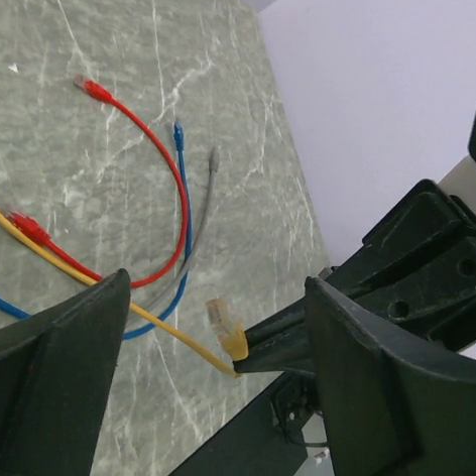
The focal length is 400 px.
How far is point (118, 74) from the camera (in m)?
0.470
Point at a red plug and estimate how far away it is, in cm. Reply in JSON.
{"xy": [27, 226], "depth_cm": 32.5}
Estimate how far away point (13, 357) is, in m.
0.072
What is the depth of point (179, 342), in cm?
44.0
